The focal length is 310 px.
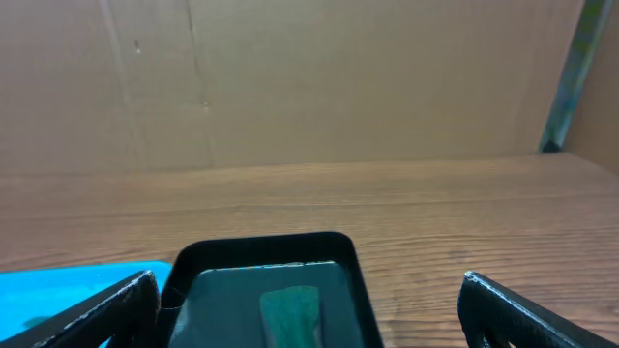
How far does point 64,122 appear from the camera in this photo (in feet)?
1.941

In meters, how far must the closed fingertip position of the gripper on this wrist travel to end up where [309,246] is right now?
0.270

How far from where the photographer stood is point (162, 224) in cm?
45.9

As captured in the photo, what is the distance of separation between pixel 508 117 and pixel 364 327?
0.549m

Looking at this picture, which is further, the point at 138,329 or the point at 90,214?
the point at 90,214

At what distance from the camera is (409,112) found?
0.608 m

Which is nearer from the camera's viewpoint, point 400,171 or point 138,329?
point 138,329

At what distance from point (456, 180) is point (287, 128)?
32.2cm

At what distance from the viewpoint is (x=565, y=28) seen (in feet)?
1.822

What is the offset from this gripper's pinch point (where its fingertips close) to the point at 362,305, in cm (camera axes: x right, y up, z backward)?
(5.1, -8.7, -19.2)

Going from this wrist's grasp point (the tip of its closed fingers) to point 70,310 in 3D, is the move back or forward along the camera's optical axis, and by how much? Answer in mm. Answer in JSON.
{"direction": "back", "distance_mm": 28}

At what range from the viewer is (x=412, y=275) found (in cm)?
34.8

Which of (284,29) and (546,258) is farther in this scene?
(284,29)

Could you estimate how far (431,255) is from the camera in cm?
37.6

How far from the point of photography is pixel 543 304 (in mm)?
305

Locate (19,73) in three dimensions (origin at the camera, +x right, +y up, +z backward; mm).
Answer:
(-511, 176, -554)

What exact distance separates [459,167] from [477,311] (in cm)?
57.0

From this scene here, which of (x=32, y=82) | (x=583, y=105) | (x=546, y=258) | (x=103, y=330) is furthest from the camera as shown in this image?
(x=583, y=105)

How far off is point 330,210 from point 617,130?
0.542 m

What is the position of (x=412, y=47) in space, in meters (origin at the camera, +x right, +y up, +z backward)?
(0.189, 0.224, -0.559)

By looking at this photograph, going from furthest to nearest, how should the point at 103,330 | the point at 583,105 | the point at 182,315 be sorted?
the point at 583,105 → the point at 182,315 → the point at 103,330

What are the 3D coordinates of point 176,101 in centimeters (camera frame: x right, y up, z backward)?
(-24.3, 13.2, -58.3)

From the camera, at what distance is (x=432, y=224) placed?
434mm

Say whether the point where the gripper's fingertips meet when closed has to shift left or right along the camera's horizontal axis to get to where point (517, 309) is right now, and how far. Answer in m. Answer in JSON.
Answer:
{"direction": "right", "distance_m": 0.048}

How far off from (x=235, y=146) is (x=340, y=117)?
0.215 metres

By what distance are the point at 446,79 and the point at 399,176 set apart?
0.665 ft

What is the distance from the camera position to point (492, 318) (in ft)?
0.257
